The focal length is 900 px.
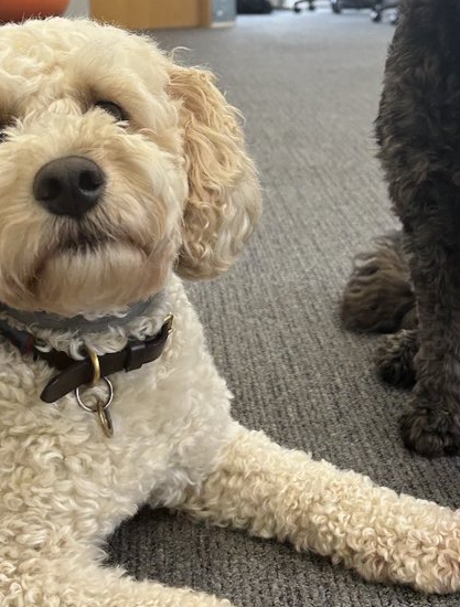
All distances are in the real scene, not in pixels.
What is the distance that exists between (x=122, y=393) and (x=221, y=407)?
0.17m

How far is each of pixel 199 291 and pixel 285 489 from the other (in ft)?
2.79

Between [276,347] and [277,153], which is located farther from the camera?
[277,153]

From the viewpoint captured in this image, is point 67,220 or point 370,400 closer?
point 67,220

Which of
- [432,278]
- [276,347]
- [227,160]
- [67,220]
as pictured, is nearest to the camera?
[67,220]

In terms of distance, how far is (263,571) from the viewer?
110cm

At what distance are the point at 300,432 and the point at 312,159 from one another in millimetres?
1637

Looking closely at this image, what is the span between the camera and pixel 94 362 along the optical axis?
98 cm

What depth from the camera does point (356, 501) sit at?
3.60 feet

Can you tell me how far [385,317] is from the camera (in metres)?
1.71

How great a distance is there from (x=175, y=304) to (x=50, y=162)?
0.31 meters

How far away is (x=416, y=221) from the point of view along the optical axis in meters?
1.26

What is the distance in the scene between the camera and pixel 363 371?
5.23 ft

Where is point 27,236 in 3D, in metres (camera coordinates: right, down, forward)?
(-0.19, -0.06, 0.84)

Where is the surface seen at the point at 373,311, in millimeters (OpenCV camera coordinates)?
(274, 15, 1709)

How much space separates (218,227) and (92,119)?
0.20 m

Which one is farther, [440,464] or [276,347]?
[276,347]

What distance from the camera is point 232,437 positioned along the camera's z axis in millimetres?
1188

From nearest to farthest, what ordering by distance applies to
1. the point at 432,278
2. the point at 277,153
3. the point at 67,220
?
the point at 67,220 → the point at 432,278 → the point at 277,153

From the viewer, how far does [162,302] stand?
3.46 feet

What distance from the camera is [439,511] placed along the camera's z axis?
3.60 ft

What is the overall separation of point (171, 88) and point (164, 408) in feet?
1.21

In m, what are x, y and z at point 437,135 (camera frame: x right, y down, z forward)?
(0.28, -0.23, 1.19)
